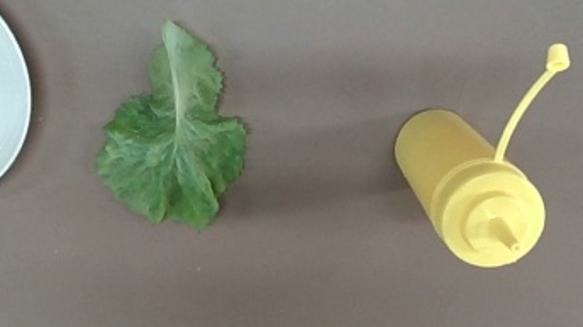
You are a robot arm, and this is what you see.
1. If this photo were mirrored left to right, would the leaf end up on the right half?
yes
2. Would a person facing the camera see the yellow squeeze bottle at 483,207 to the right of the leaf?
no
3. Would a stick that only spans the distance from the camera to the yellow squeeze bottle at 483,207 be long enough to touch the leaf from the camera?
no
4. Would a student be correct in claiming the camera is closer to the leaf than to the yellow squeeze bottle at 483,207?
no
